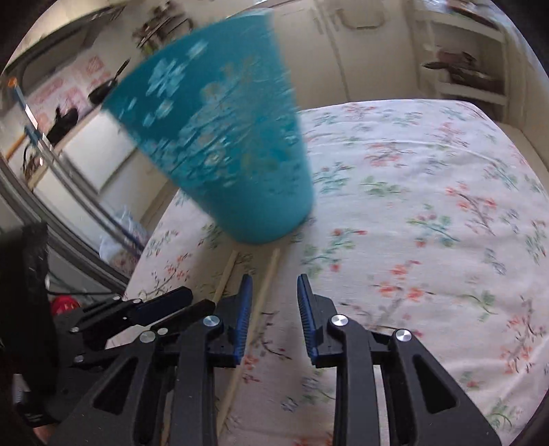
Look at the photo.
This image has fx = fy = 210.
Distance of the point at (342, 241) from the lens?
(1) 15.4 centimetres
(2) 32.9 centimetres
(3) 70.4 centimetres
(1) 15.4 centimetres
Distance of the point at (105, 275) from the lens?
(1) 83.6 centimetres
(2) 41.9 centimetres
(2) 41.9 centimetres
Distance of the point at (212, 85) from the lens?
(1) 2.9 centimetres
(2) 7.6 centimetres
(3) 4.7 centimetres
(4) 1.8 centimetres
(2) 7.6 centimetres
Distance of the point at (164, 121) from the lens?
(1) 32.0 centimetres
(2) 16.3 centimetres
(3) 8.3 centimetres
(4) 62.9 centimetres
(3) 8.3 centimetres
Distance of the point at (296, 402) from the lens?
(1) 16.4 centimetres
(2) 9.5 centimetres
(2) 9.5 centimetres
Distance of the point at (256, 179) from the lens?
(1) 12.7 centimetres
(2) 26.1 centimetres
(1) 12.7 centimetres
